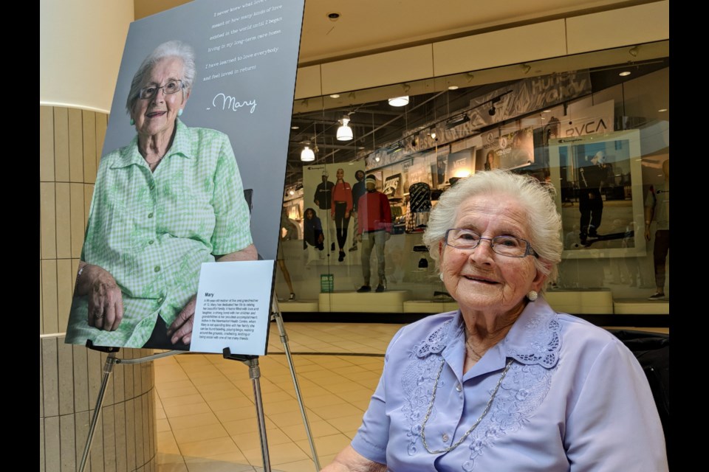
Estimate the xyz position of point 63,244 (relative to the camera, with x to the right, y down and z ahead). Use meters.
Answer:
(-1.38, 0.04, 2.43)

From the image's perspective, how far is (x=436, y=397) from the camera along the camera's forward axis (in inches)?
50.9

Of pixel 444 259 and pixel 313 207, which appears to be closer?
pixel 444 259

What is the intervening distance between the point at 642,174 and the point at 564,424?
6.65 metres

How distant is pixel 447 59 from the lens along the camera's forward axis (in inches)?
276

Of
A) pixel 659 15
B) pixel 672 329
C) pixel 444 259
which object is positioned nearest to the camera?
pixel 672 329

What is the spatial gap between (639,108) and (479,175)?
6.42 metres

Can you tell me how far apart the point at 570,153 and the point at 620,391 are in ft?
21.6

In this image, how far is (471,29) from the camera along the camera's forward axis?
6.73 meters

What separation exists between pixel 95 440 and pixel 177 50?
1858 millimetres

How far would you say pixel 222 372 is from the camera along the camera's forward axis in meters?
5.57

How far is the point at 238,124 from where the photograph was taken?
1.89 metres

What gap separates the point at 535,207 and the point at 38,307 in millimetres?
2203

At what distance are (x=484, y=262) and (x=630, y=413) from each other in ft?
1.52

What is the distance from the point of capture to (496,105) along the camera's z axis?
286 inches

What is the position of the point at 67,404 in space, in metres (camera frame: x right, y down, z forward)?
(-1.34, 0.79, 2.40)

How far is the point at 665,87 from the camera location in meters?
6.54

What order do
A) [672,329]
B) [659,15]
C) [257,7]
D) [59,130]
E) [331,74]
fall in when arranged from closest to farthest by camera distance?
1. [672,329]
2. [257,7]
3. [59,130]
4. [659,15]
5. [331,74]

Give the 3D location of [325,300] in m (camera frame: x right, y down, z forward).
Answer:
(-0.49, 1.08, 8.61)

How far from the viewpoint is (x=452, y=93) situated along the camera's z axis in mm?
7348

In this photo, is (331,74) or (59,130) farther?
(331,74)

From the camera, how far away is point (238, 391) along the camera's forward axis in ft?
15.5

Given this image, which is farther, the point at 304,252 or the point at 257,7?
the point at 304,252
